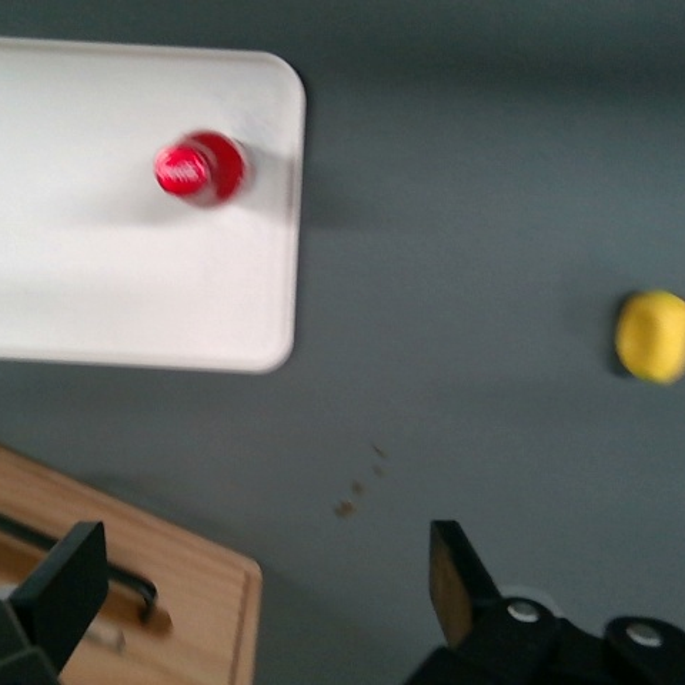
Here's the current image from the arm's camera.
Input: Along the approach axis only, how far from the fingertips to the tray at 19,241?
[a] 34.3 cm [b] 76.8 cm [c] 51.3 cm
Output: a
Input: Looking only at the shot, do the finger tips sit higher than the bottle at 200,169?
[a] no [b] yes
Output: a
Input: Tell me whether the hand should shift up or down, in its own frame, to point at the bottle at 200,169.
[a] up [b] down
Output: a
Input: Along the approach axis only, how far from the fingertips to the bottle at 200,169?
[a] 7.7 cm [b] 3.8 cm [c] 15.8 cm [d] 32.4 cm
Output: c
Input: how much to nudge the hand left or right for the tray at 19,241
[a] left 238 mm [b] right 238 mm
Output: a
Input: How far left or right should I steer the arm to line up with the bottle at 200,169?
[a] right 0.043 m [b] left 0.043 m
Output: b
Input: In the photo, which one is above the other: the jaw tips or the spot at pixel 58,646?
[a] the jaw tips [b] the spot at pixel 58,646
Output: a
